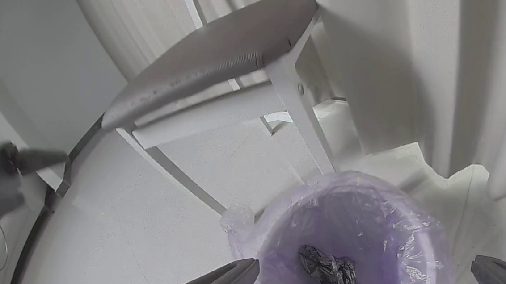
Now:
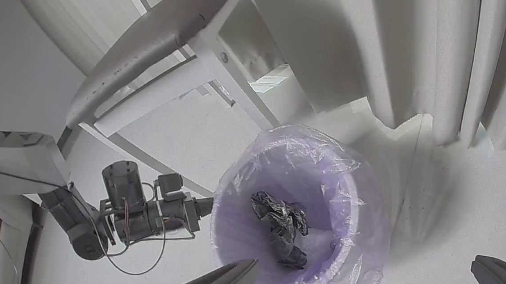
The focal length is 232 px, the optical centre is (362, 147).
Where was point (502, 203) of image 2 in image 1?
out of view
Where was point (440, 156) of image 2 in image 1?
[490, 211]
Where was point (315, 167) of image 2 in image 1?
[383, 221]
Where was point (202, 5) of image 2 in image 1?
[285, 28]
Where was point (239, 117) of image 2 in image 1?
[279, 148]
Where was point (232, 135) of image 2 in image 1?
[270, 165]
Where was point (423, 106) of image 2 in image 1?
[478, 157]
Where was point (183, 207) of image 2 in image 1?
moved
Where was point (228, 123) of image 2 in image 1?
[267, 151]
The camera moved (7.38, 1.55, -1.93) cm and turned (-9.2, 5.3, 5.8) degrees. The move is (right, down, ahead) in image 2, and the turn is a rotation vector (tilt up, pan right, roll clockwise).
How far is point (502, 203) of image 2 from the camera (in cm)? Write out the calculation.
Same point in image 1: out of view, so can't triangulate
Depth ≈ 45.3 cm
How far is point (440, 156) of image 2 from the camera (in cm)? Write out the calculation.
Same point in image 1: (490, 211)
Lens distortion: too large to triangulate
Depth ≈ 54.0 cm
